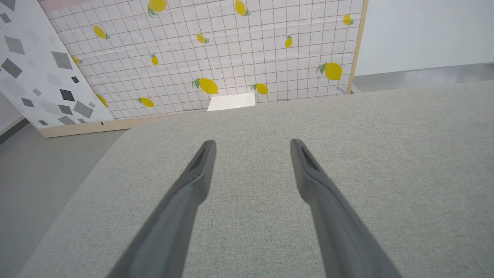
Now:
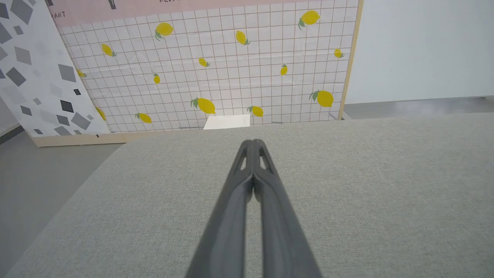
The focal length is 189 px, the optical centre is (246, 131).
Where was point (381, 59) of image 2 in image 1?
[394, 24]
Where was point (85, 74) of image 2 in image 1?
[81, 60]
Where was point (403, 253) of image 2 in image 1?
[432, 236]
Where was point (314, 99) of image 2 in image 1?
[321, 72]
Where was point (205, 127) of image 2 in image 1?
[209, 108]
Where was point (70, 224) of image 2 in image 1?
[79, 217]
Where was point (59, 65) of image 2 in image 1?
[53, 53]
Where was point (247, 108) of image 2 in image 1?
[251, 86]
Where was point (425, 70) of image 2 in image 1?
[441, 35]
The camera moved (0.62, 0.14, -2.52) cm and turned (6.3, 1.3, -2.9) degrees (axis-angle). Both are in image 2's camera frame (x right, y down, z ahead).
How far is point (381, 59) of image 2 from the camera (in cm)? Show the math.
Same point in image 1: (394, 24)
Lens distortion: too large to triangulate
Depth ≈ 99.6 cm
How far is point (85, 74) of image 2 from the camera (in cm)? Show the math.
Same point in image 1: (81, 60)
Lens distortion: too large to triangulate
Depth ≈ 88.8 cm
